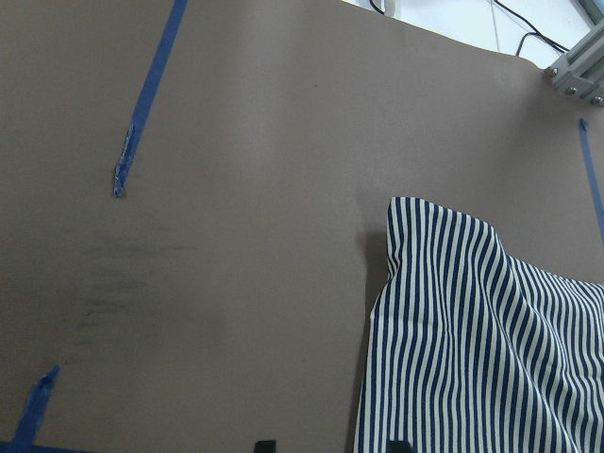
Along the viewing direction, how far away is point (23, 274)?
Estimated at 24.0 cm.
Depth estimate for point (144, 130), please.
Around 29.9 cm.
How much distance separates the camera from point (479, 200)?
Estimated at 36.1 cm.
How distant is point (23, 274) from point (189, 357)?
Close to 10.2 cm.
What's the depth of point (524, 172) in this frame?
I'd estimate 39.0 cm.
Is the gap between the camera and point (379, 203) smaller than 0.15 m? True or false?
false
